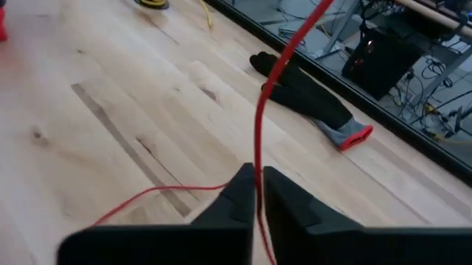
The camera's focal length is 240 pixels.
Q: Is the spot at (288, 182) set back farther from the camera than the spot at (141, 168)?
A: nope
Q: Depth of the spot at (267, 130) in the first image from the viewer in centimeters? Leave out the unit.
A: 30.9
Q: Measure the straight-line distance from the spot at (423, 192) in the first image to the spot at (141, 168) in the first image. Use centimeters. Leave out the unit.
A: 35.7
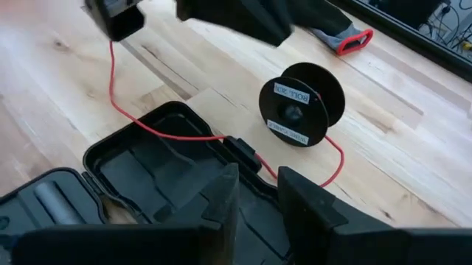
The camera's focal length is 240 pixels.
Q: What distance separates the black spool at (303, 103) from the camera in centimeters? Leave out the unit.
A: 19.0
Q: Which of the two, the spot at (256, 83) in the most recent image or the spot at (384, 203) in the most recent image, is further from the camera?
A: spot at (256, 83) in the most recent image
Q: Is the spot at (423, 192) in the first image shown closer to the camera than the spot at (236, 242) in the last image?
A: nope
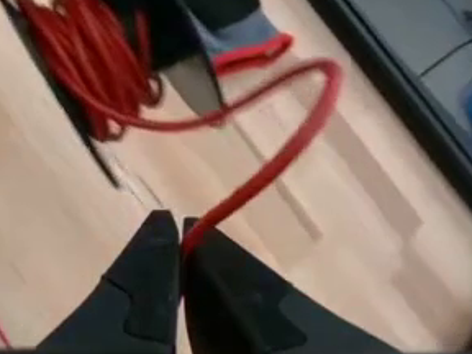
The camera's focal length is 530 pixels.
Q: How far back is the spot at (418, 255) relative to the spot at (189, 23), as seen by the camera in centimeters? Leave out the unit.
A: 29.5
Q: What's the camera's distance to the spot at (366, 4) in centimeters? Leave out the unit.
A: 183.6
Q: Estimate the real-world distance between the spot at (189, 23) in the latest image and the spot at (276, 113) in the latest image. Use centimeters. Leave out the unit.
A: 27.0
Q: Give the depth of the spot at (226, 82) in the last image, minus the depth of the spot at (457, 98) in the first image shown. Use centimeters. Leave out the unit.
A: -206.7
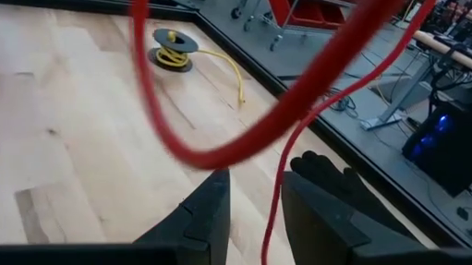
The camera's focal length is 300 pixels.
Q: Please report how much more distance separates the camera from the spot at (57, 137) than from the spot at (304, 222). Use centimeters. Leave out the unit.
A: 17.9
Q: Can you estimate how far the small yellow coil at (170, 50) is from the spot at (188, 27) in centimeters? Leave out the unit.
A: 17.9
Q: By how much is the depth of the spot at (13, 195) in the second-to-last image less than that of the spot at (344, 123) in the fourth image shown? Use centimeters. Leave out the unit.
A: 204.1
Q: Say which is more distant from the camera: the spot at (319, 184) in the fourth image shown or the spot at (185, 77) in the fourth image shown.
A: spot at (185, 77) in the fourth image shown
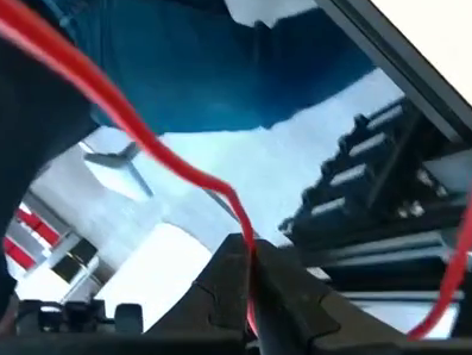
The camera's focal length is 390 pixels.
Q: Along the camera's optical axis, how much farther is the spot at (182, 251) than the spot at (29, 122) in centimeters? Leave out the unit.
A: 134.7
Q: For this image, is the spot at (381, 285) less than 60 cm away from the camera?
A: yep
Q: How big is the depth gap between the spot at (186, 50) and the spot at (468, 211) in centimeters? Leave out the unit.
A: 30.8
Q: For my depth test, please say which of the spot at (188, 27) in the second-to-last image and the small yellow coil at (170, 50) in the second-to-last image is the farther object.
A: spot at (188, 27) in the second-to-last image
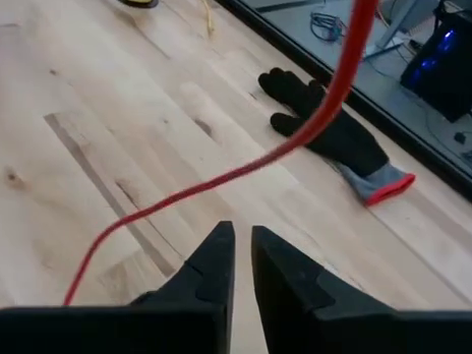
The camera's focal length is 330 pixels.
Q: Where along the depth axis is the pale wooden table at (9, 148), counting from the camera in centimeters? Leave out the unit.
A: 26.9
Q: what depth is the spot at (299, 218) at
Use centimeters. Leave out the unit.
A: 32.2
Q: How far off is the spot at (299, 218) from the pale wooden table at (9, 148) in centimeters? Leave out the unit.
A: 26.9
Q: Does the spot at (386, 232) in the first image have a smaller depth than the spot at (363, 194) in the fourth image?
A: yep
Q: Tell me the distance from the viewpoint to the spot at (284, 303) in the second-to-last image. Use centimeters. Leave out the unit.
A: 7.2
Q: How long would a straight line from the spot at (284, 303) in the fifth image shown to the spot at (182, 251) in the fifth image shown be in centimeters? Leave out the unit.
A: 177.0
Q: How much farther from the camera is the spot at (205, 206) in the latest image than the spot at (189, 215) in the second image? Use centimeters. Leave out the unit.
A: 23.4
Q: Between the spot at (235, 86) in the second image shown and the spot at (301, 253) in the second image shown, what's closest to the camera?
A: spot at (301, 253) in the second image shown
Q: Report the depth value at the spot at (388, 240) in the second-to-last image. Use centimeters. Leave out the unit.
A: 31.2
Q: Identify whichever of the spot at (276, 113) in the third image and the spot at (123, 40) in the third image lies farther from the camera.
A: spot at (276, 113) in the third image
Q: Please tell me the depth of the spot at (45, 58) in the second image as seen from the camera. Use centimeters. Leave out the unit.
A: 23.6
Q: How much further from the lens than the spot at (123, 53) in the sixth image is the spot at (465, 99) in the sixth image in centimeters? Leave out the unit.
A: 173.9
